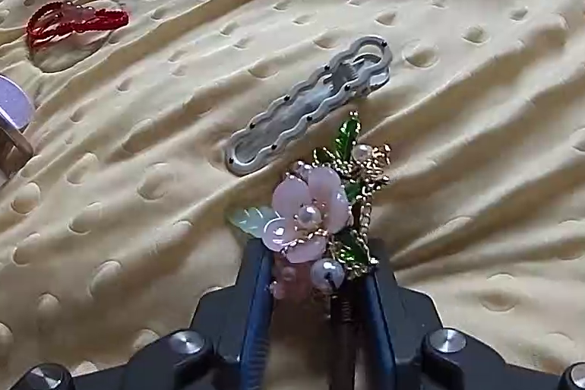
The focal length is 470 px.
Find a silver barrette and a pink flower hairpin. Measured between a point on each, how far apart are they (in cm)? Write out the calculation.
Silver barrette: pixel (314, 105), depth: about 13.4 cm
Pink flower hairpin: pixel (311, 215), depth: about 11.1 cm
Gap across the image: about 2.8 cm
Depth gap = 13.4 - 11.1 = 2.3 cm
Total distance = sqrt(gap across the image^2 + depth gap^2) = sqrt(2.8^2 + 2.3^2) = 3.6 cm
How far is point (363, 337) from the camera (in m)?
0.100
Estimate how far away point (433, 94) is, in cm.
13.2
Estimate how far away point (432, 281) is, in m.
0.105
